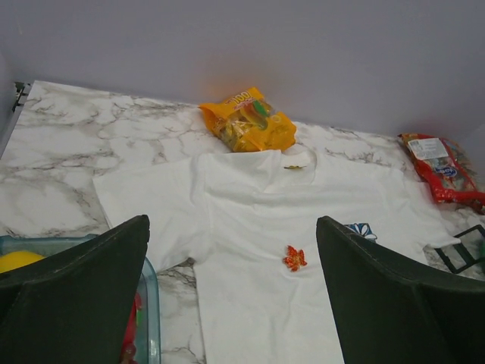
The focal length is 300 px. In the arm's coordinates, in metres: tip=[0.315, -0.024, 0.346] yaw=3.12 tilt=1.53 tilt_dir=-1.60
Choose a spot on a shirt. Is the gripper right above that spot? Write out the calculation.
Shirt: pixel (228, 211)
Spot straight below the gripper: (166, 341)
Error right in the image ≈ 0.076 m
Error up in the image ≈ 0.215 m
Image right, in the arm's axes = (cos(yaw), sin(yaw)) = (cos(3.12), sin(3.12)) = (-1.000, 0.022)
Image up, in the arm's axes = (-sin(yaw), cos(yaw)) = (-0.022, -1.000)
Move = error right × image right + error up × image up = 0.076 × (-1.000, 0.022) + 0.215 × (-0.022, -1.000) = (-0.081, -0.213) m
Target = tip + move = (0.315, -0.024) + (-0.081, -0.213) = (0.234, -0.237) m
Length of the move = √((-0.081)² + (-0.213)²) = 0.228 m
Lined up (within 0.02 m)? 0.228 ≥ 0.02, so no
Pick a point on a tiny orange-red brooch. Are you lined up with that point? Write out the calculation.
Tiny orange-red brooch: pixel (293, 261)
Spot straight below the gripper: (166, 341)
Error right in the image ≈ 0.198 m
Error up in the image ≈ 0.136 m
Image right, in the arm's axes = (cos(yaw), sin(yaw)) = (cos(3.12), sin(3.12)) = (-1.000, 0.022)
Image up, in the arm's axes = (-sin(yaw), cos(yaw)) = (-0.022, -1.000)
Move = error right × image right + error up × image up = 0.198 × (-1.000, 0.022) + 0.136 × (-0.022, -1.000) = (-0.201, -0.132) m
Target = tip + move = (0.315, -0.024) + (-0.201, -0.132) = (0.114, -0.156) m
Length of the move = √((-0.201)² + (-0.132)²) = 0.240 m
Lined up (within 0.02 m)? 0.240 ≥ 0.02, so no
